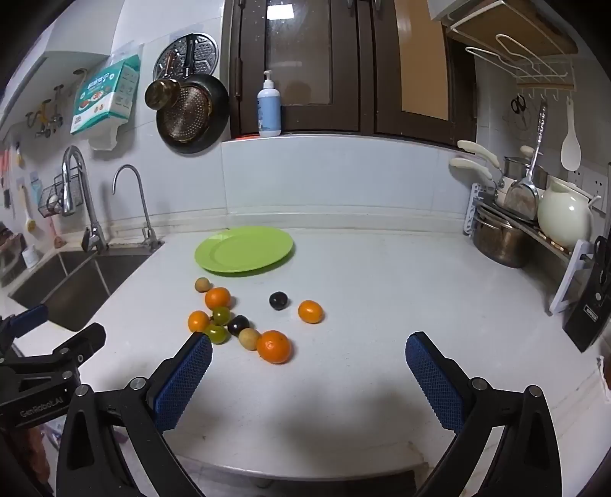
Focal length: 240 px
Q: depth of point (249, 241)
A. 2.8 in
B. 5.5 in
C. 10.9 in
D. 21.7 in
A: D
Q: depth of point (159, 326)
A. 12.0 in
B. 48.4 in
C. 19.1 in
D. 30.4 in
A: A
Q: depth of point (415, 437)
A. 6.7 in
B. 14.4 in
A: A
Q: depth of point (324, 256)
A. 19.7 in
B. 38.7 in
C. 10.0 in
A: A
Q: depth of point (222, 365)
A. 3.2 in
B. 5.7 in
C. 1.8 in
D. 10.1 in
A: D
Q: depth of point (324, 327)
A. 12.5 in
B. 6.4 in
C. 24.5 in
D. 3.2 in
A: A
